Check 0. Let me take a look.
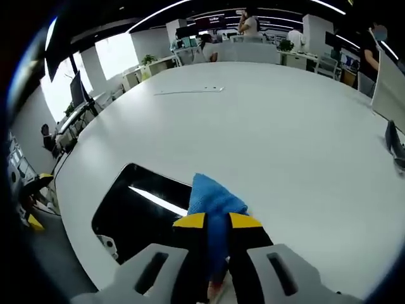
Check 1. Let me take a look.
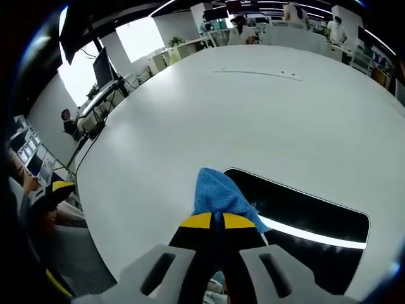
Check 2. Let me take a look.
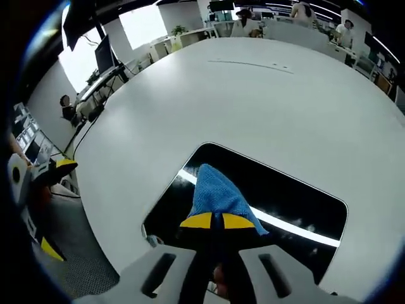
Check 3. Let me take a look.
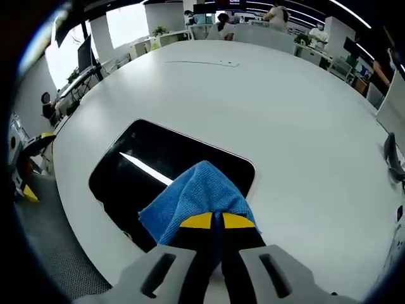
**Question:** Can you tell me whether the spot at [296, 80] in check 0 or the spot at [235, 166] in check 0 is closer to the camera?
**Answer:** spot at [235, 166] in check 0

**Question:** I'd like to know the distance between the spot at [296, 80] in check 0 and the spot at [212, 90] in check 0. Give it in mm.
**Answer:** 410

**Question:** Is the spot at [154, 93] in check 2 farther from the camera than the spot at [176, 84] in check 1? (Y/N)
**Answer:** N

